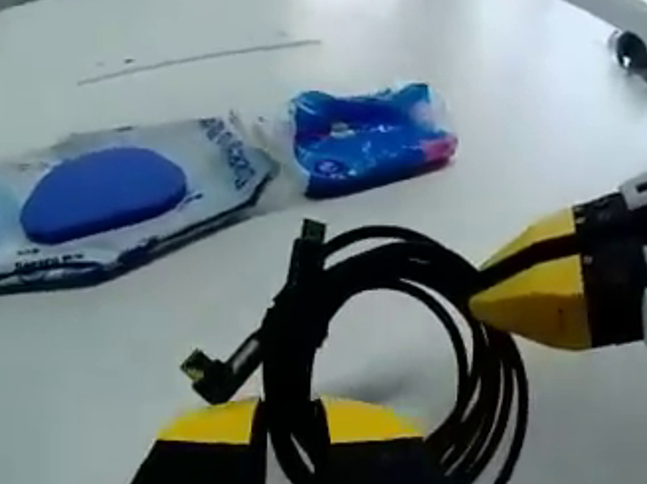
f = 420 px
Distance of point (483, 198) from the lens?
Answer: 29.5 cm
How far do you reckon point (545, 386) is from point (208, 64)?
Answer: 41.9 cm
point (181, 281) further from lens than point (590, 119)
Answer: no
Depth estimate for point (252, 97), please.
Answer: 35.9 cm
Quick one: depth of point (208, 64)?
Answer: 40.8 cm
